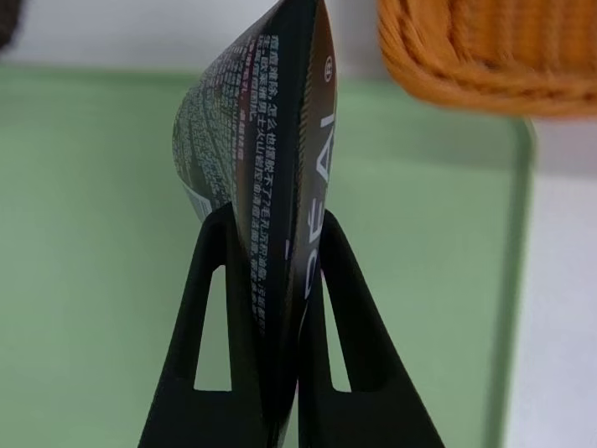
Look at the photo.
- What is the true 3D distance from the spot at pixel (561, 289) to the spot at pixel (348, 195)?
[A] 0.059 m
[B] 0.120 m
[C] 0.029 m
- [B] 0.120 m
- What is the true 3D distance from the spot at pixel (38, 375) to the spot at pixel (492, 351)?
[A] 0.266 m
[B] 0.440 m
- [A] 0.266 m
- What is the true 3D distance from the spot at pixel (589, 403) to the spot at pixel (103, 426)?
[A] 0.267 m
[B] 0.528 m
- [A] 0.267 m
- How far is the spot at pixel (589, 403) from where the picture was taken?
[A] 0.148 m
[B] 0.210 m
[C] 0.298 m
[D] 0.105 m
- [C] 0.298 m
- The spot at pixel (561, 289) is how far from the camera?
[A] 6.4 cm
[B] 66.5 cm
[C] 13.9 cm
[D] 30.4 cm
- [D] 30.4 cm
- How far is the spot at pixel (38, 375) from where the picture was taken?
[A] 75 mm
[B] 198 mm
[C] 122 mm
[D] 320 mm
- [D] 320 mm
